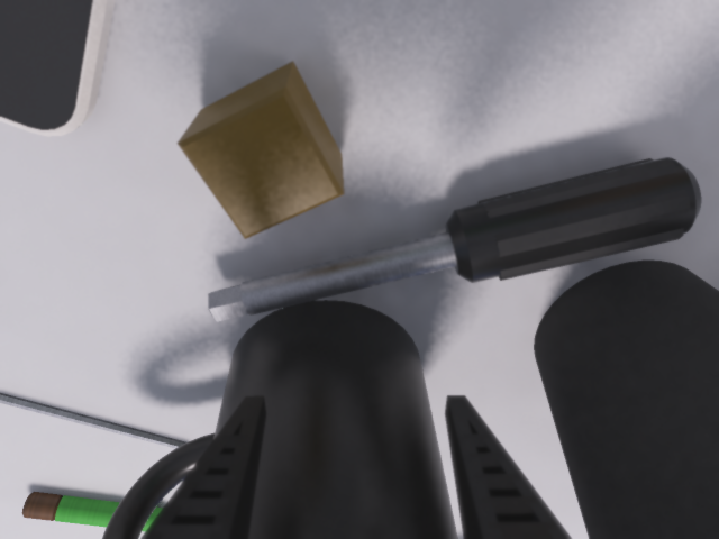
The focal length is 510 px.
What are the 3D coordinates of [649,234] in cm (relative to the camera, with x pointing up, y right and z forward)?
(0.9, 7.1, 12.4)

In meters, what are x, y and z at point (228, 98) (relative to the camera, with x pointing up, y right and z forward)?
(0.039, -0.030, 0.115)

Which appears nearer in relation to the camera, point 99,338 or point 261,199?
point 261,199

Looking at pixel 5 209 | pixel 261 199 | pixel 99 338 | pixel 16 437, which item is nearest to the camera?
pixel 261 199

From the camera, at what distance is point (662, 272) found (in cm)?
14.6

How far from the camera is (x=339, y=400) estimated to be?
0.12 m

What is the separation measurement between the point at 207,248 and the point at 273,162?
50 millimetres

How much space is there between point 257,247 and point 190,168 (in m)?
0.03

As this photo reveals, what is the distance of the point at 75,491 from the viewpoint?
20.3 cm

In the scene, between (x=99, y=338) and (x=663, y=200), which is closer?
(x=663, y=200)

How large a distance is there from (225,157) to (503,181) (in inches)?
2.92

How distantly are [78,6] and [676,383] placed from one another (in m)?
0.15

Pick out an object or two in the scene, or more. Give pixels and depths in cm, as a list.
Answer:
- block [265, 152]: 10.3 cm
- mug [324, 432]: 11.5 cm
- screwdriver [502, 237]: 12.3 cm

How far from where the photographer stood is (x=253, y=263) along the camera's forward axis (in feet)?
0.48

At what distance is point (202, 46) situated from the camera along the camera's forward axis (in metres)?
0.11

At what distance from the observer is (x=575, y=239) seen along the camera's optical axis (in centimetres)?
12.3

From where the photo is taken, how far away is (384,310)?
159 millimetres

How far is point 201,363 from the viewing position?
0.551 ft
